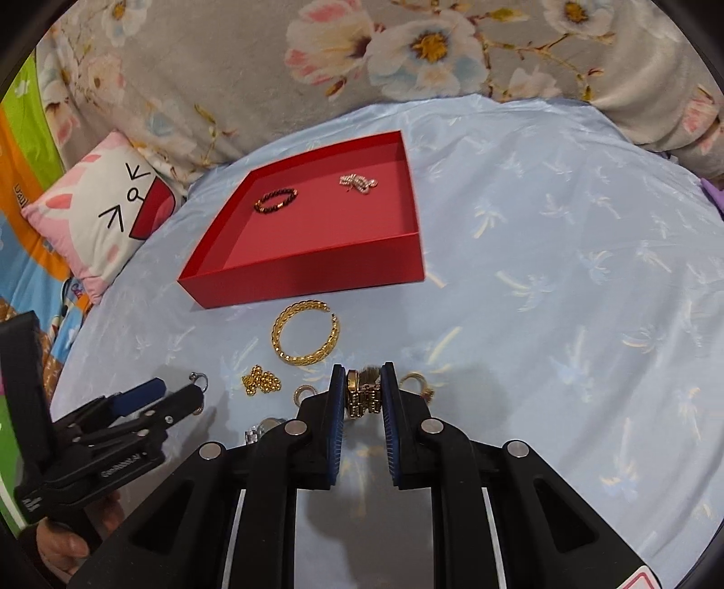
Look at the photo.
Relative to the camera, the point at (402,211) is deeper than the point at (396,364) by 0.102 metres.
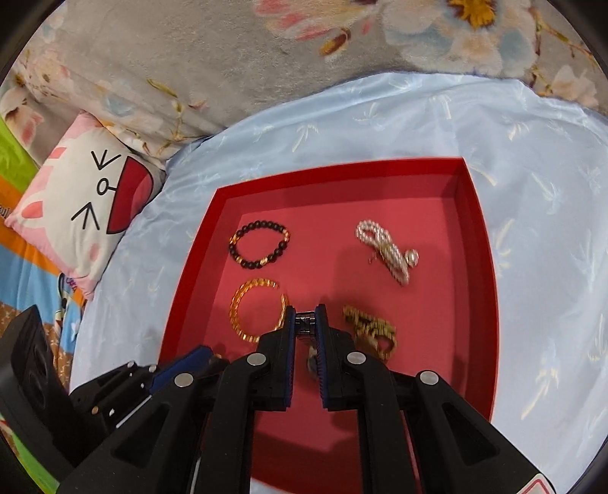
Relative to the camera, the point at (275,245) is deeper than the point at (397,276) by 0.060 metres.
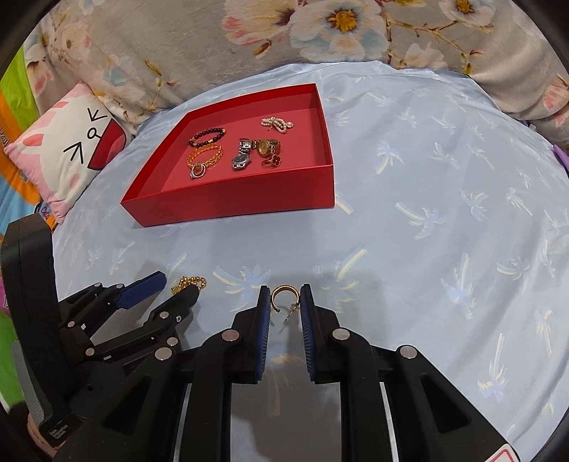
Relative to the camera, the point at (172,229) is deeper than the point at (290,387) by 0.108 metres.
